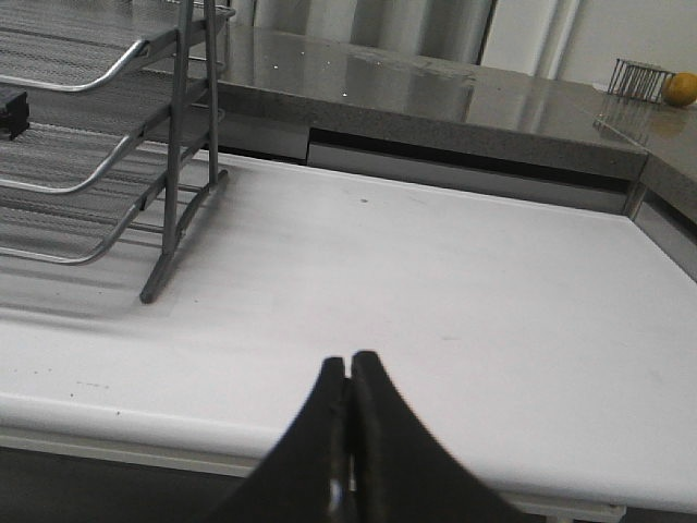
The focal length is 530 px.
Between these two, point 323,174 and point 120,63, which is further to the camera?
point 323,174

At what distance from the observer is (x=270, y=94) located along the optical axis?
697 mm

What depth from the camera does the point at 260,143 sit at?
0.729 metres

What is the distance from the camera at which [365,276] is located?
0.519m

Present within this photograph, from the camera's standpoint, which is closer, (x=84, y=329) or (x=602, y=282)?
(x=84, y=329)

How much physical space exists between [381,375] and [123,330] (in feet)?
1.144

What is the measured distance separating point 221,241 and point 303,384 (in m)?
0.216

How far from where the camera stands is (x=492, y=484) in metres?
0.337

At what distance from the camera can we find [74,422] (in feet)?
1.076

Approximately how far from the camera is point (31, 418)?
1.072 feet

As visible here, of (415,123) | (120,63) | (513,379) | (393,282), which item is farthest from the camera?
(415,123)

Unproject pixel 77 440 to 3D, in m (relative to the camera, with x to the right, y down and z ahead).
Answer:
(-0.170, 0.118, 0.332)

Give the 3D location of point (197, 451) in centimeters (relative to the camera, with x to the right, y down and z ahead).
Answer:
(-9.7, 12.6, 33.6)

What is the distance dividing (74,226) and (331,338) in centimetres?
25.5

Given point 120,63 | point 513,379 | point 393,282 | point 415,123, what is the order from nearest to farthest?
point 120,63 → point 513,379 → point 393,282 → point 415,123

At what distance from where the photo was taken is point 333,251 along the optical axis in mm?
558

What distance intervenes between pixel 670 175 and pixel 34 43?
0.693 meters

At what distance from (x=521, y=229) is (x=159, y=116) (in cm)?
45.1

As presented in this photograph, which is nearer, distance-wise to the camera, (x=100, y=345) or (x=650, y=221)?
(x=100, y=345)

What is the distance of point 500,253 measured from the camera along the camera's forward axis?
60.7 centimetres

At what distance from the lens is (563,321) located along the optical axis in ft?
1.624

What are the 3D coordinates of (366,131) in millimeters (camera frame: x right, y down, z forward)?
(19, -159, 712)

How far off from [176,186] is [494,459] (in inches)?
13.03
